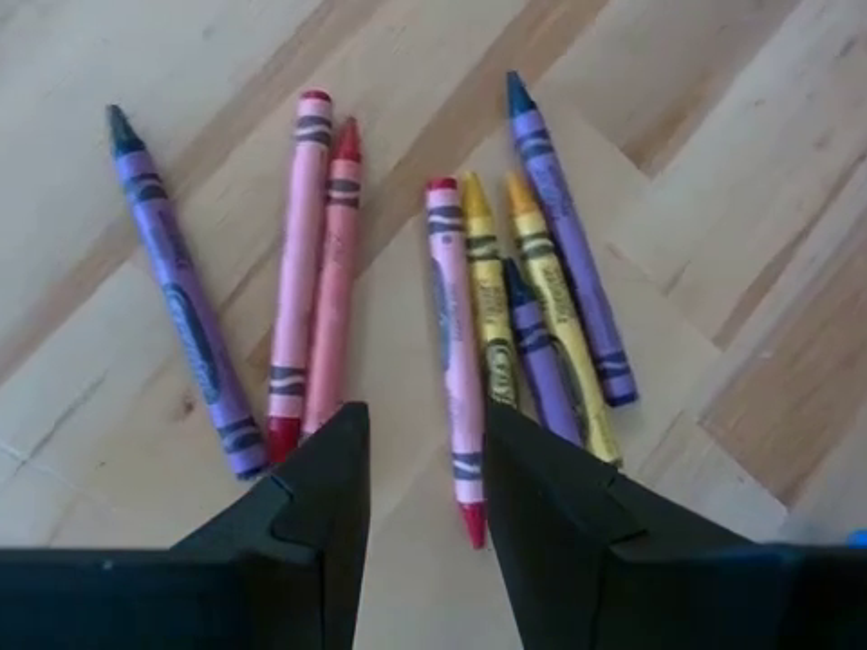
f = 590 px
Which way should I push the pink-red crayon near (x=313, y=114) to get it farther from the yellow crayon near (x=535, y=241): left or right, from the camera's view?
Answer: left
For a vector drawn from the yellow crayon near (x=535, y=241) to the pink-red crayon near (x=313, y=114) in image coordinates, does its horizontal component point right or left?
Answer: left
